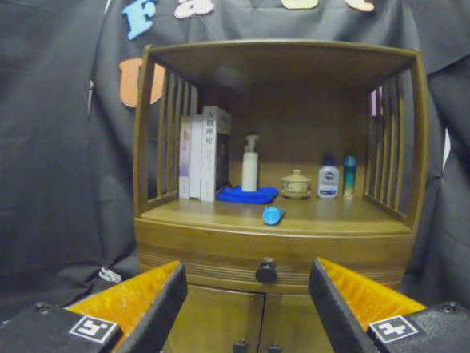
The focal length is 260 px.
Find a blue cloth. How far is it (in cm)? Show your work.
Position in the image: (231, 194)
Edges: (218, 194), (276, 195)
Span in the image = √((276 - 218)² + (195 - 194)²) = 58 px
Actual span ≈ 15.0 cm
Depth = focal length × actual span / span in the image = 260 × 15.0 / 58 = 67.2 cm
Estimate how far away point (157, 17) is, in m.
1.19
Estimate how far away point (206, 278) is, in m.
0.44
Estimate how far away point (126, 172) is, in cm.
118.6
